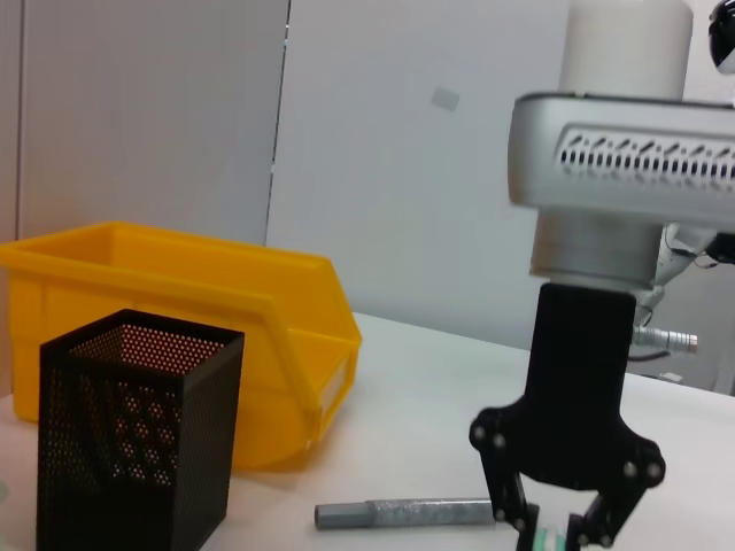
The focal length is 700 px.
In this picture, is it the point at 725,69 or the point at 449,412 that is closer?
the point at 449,412

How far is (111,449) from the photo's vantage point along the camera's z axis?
32.8 cm

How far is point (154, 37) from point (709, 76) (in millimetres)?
2056

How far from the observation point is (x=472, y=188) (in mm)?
817

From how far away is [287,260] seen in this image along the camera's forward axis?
54.2cm

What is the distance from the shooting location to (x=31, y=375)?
18.42 inches

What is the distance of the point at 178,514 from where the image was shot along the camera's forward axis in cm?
33.3

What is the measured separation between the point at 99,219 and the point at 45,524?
0.293 m

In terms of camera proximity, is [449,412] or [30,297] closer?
[30,297]

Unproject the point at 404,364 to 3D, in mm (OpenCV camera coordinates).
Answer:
(45, 85, 693)

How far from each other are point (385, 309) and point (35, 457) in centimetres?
49.4

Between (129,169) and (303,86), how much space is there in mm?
303

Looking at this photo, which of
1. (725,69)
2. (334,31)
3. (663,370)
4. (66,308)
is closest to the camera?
(66,308)

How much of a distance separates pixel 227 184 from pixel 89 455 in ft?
1.559

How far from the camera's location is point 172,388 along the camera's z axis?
31.3cm

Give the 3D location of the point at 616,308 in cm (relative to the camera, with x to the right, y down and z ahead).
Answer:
(10.4, 1.2, 28.5)

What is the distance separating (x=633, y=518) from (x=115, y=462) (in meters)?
0.332

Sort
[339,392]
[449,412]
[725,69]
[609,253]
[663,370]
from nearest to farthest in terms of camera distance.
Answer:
[609,253] → [339,392] → [449,412] → [725,69] → [663,370]

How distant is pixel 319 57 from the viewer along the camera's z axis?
827 millimetres

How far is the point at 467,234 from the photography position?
0.828 m

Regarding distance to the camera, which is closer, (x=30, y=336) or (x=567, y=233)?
(x=567, y=233)

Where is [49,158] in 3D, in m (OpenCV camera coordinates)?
(-0.224, -0.087, 0.512)

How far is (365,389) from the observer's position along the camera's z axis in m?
0.618
